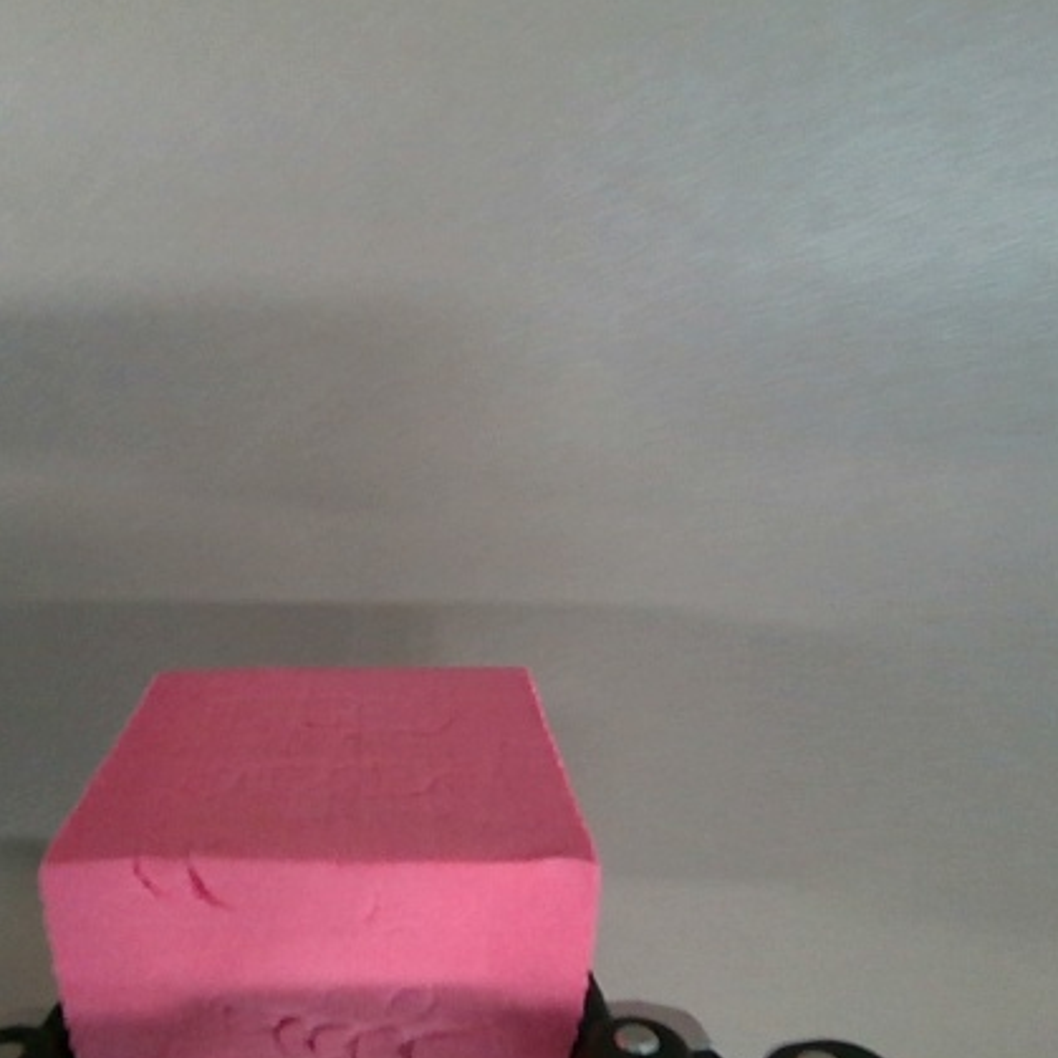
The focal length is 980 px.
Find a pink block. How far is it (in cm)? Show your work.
Pixel: (319, 877)
Edge pixels: (49, 930), (594, 930)
Size in the image = 594 − 49 = 545 px
True size ≈ 6.1 cm
Distance from the camera = focal length × true size / size in the image = 980 × 6.1 / 545 = 11.0 cm
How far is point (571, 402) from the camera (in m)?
0.203
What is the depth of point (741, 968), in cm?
23.8
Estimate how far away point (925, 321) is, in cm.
19.3
